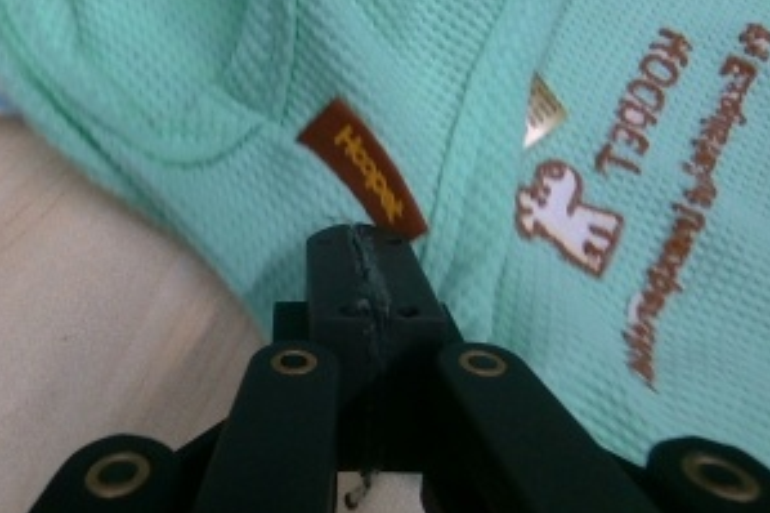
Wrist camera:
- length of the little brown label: 0.028 metres.
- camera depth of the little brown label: 0.097 metres.
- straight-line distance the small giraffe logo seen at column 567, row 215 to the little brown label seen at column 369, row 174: 0.038 metres.
